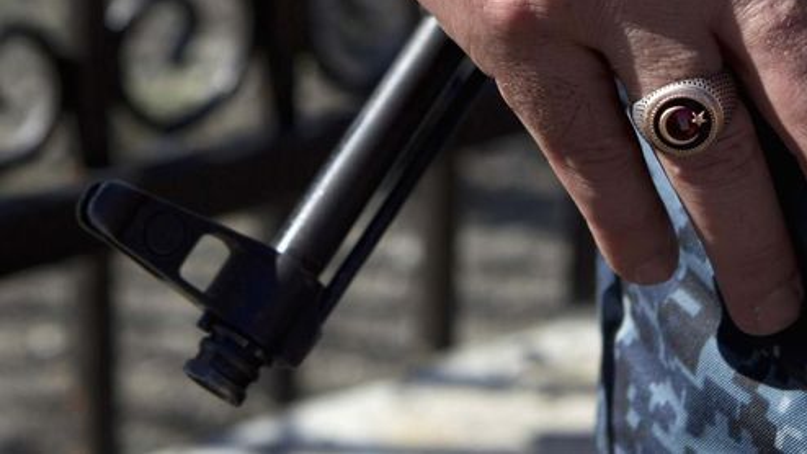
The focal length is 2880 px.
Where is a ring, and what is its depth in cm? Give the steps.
Position in the image: (686, 113)
Edges: (639, 133), (735, 92)
Size in pixels = √((735 - 639)² + (133 - 92)²) = 104 px
Real size ≈ 2.3 cm
Distance = focal length · real size / size in pixels = 2880 · 2.3 / 104 = 63.7 cm
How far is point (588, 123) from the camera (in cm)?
64.9
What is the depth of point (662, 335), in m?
0.708
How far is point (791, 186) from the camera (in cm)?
66.5
